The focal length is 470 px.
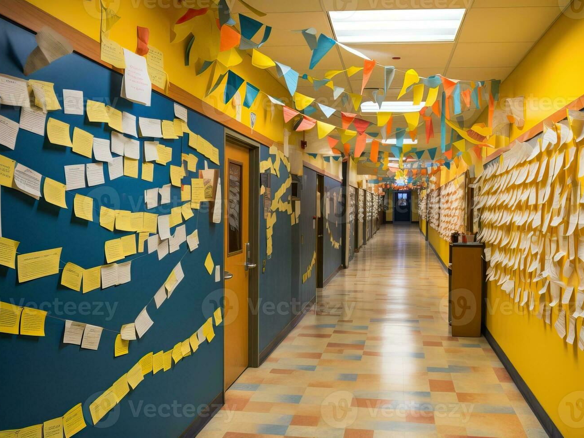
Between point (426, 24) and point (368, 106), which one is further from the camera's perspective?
point (368, 106)

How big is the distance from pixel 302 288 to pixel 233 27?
426 centimetres

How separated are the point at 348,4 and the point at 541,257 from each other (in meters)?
2.09

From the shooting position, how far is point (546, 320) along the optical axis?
3.07 m

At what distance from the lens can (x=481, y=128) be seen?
15.7 feet

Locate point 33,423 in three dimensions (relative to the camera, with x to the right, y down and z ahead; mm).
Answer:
(-877, 694, 1630)

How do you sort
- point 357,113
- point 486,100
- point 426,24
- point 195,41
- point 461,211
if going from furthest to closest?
1. point 461,211
2. point 357,113
3. point 486,100
4. point 426,24
5. point 195,41

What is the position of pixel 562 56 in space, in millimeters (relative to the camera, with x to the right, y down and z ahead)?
(1755, -1052, 2984)

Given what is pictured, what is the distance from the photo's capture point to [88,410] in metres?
1.94

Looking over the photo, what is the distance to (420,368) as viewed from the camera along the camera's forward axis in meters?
4.28

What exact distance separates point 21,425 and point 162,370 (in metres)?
1.04

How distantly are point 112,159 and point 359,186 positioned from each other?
13.6 m

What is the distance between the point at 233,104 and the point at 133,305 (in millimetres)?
1857

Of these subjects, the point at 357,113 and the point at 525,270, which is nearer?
the point at 525,270

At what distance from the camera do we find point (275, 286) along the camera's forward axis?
4955 mm

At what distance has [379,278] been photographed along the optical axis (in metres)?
9.75

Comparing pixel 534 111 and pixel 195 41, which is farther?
pixel 534 111

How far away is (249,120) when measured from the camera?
403 centimetres

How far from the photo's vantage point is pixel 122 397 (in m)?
2.19

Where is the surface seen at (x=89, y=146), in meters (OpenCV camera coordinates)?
(-0.80, -0.28, 1.88)

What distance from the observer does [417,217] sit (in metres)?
39.0

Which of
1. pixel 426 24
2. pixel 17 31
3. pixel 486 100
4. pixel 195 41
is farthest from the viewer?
pixel 486 100

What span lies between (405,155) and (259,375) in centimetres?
457
